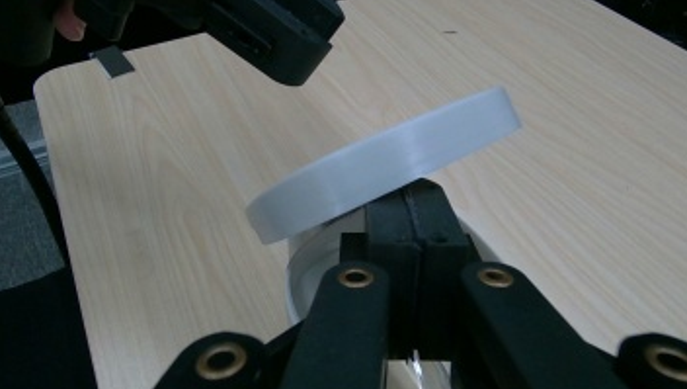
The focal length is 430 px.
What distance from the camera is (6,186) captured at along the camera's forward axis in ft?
3.439

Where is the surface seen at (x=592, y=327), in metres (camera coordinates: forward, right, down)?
(0.242, 0.146, 0.078)

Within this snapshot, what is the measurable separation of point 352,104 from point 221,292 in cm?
18.8

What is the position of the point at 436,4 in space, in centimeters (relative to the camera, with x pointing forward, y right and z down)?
(47.4, 10.6, -21.7)

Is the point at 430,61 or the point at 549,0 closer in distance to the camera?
the point at 430,61

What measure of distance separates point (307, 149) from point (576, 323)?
0.213 meters

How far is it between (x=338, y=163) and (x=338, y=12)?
10.3cm

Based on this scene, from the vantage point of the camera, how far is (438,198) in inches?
3.74

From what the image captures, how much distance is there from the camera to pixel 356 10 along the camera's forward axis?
0.458 metres

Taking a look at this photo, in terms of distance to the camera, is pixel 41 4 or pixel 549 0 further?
pixel 549 0

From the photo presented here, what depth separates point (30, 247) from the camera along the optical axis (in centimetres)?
95.4

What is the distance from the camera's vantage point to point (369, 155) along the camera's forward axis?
9.0 centimetres

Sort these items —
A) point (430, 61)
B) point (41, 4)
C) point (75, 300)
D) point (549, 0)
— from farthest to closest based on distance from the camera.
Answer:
point (549, 0) → point (430, 61) → point (75, 300) → point (41, 4)

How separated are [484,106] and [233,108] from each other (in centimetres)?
29.1

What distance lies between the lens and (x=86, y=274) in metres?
0.256

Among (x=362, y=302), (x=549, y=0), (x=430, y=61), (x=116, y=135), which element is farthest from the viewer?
(x=549, y=0)

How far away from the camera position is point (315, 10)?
17.0cm

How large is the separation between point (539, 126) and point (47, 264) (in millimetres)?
1004

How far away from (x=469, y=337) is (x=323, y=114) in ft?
0.973

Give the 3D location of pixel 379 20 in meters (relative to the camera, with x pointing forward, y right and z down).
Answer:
(0.447, 0.039, -0.186)

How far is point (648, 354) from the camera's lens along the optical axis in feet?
0.178

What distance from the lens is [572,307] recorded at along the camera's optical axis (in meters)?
0.249

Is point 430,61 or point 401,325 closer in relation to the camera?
point 401,325
